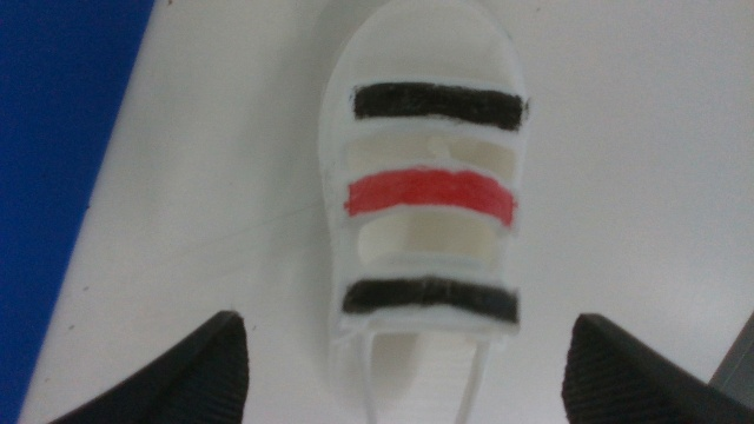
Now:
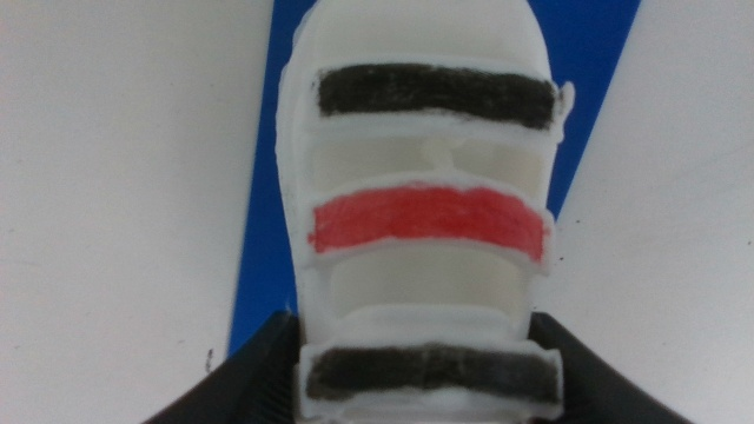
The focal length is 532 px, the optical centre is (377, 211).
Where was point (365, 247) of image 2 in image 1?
moved
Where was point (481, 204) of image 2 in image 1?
moved
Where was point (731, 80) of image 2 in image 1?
[210, 170]
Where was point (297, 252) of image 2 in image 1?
moved
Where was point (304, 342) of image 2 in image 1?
on the gripper
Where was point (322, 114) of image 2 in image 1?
moved
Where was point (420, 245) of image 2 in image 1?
moved
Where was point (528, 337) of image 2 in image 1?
on the gripper
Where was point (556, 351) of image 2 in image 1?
on the gripper
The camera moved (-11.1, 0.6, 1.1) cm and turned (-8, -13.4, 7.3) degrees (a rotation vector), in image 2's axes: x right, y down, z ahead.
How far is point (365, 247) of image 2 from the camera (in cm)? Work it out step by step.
Same point in image 1: it moved, so can't triangulate
Depth by eye ≈ 8.8 cm
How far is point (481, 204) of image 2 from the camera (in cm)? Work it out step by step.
Same point in image 1: it moved, so can't triangulate
Depth by eye ≈ 8.9 cm
